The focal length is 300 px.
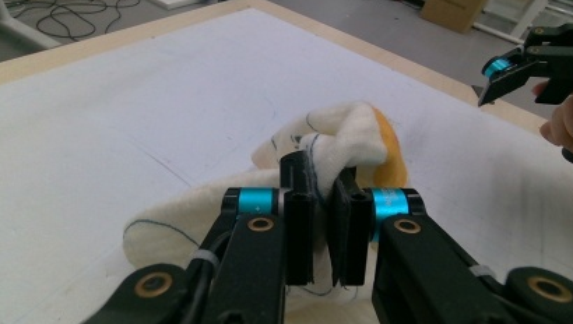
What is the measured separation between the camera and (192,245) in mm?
133

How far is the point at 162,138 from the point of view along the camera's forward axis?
256mm

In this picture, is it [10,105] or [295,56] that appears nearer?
[10,105]

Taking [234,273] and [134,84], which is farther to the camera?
[134,84]

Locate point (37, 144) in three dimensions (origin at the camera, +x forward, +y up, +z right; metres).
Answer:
(0.228, 0.013, -0.190)

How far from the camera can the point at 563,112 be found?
0.258 m

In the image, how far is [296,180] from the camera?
0.091 meters

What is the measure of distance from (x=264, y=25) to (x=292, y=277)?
1.449ft

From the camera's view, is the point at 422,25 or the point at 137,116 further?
the point at 422,25

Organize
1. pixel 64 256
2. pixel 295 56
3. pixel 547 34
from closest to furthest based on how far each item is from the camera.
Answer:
pixel 64 256 < pixel 547 34 < pixel 295 56

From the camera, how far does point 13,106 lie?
0.251 m

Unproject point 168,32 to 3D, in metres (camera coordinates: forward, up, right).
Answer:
(0.395, 0.169, -0.154)

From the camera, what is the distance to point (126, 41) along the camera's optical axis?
0.376 metres

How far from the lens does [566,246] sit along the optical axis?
0.834 feet

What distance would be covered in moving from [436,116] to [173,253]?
0.335 m

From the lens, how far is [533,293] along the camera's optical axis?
0.169 feet

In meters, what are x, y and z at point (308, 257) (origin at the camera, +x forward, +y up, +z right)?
(0.082, -0.026, 0.006)

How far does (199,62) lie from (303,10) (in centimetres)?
224.6

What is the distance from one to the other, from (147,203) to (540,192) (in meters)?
0.359

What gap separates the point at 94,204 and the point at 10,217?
0.150 feet

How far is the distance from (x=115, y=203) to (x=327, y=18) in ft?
7.858

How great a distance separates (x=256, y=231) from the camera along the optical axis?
0.067 metres

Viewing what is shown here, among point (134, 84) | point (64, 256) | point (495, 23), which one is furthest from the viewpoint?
point (495, 23)
